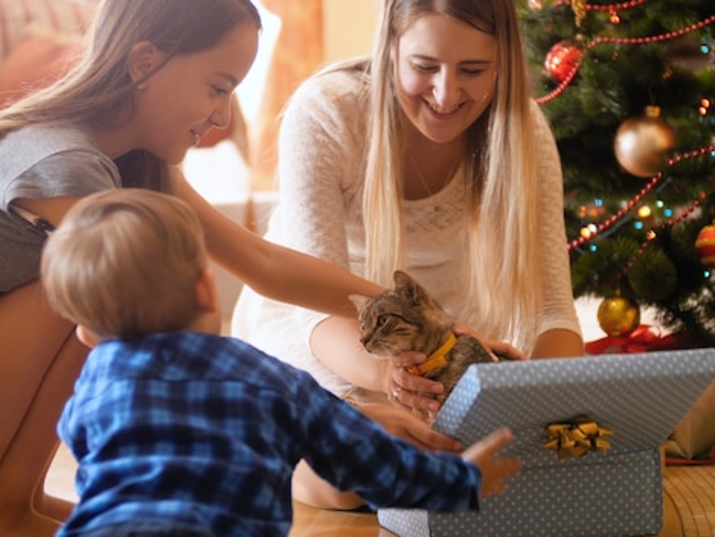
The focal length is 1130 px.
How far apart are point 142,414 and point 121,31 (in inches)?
27.4

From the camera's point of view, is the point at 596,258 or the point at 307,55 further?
the point at 307,55

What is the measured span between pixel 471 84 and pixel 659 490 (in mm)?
716

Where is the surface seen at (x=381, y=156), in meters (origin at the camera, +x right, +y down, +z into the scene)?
(0.04, -0.20, 2.01)

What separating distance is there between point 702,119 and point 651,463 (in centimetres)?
108

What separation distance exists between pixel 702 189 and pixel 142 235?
1.60 meters

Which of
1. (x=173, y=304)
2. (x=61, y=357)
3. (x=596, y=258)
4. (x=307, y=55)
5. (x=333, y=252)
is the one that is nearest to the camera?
(x=173, y=304)

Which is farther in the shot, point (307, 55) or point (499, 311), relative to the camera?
point (307, 55)

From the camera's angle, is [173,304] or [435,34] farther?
[435,34]

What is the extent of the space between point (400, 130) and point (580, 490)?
75 centimetres

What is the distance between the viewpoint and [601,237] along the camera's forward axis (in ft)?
8.27

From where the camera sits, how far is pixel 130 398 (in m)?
1.12

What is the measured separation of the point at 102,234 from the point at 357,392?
995mm

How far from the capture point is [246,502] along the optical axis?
1.12 m

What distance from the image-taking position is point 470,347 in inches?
65.0

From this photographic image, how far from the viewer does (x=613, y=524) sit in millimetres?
1665

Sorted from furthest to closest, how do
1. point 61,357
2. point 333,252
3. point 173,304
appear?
point 333,252
point 61,357
point 173,304

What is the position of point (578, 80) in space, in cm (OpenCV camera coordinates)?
(48, -41, 248)

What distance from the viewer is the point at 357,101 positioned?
2.09m

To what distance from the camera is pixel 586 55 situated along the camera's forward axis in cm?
243

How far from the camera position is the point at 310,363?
2.07 meters

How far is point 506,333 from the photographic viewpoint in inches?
82.2

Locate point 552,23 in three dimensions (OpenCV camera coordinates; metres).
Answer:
(0.43, -0.54, 2.52)
